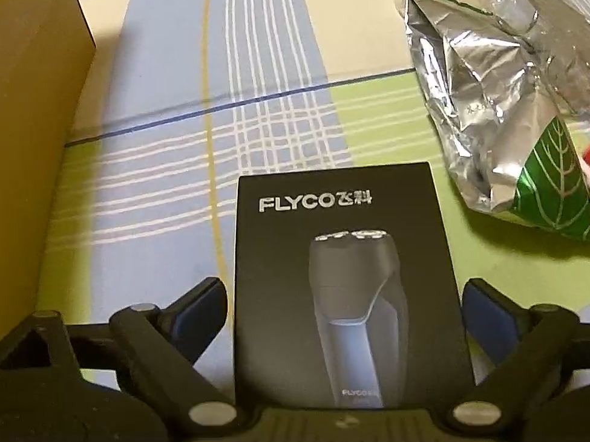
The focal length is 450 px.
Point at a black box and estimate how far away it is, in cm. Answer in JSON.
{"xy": [345, 309], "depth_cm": 13.4}
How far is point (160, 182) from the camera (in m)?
0.229
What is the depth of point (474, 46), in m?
0.238
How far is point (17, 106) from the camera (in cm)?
18.2
